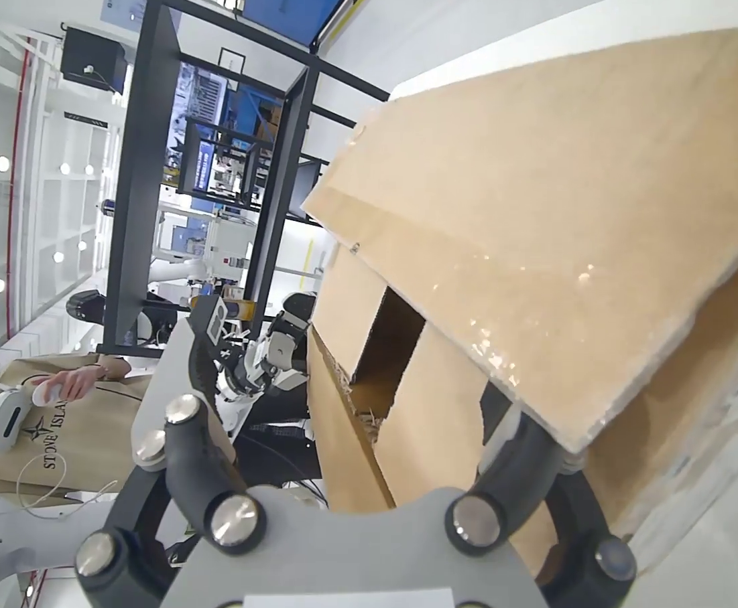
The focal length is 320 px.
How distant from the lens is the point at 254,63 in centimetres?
343.6

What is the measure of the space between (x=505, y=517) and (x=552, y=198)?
0.091 metres

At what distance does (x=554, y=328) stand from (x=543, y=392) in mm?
17

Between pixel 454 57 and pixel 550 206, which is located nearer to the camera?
pixel 550 206

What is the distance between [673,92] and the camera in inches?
3.18

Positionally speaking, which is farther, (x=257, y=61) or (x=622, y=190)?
(x=257, y=61)

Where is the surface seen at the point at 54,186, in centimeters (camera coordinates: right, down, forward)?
(-438.3, -160.7, 419.5)

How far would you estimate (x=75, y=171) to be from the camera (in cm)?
426.4

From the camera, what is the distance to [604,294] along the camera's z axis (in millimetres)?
80

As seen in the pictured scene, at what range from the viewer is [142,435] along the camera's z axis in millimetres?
81

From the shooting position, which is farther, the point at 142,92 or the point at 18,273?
the point at 18,273

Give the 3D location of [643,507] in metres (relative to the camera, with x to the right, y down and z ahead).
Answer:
(0.080, 0.060, 0.091)

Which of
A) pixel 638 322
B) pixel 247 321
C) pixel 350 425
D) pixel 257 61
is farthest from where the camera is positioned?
pixel 257 61

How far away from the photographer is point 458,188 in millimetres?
143

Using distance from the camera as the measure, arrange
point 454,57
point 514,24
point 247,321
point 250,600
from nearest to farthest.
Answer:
point 250,600, point 247,321, point 514,24, point 454,57

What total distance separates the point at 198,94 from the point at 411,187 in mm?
4105

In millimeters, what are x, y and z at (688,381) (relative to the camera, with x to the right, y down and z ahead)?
(84, 21, 81)

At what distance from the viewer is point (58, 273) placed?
14.735 ft

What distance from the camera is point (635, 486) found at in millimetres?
89

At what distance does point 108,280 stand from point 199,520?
83.9cm

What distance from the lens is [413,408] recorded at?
18.1 centimetres

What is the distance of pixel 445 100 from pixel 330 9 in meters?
4.036
